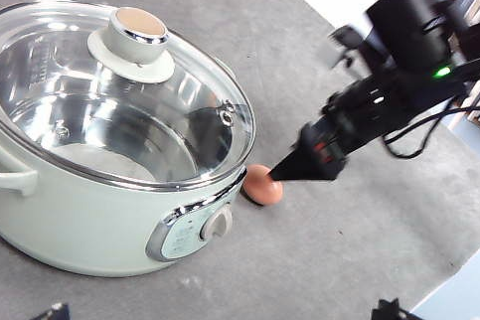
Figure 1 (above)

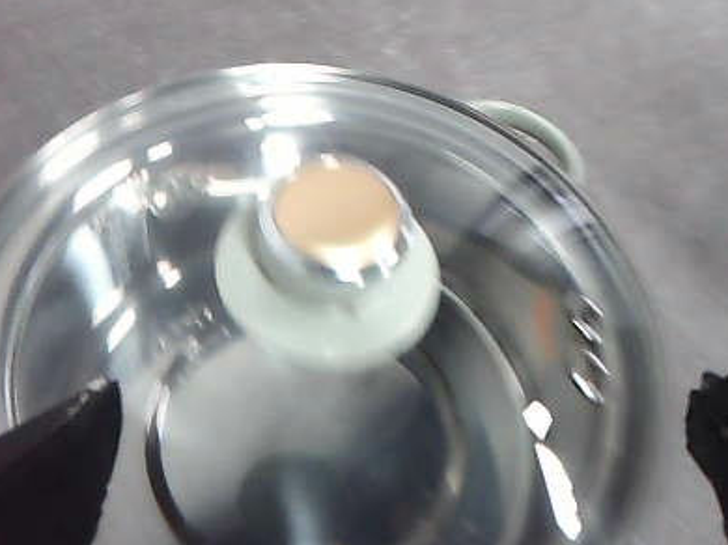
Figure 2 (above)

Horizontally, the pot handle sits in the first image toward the left.
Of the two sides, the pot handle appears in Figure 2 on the right.
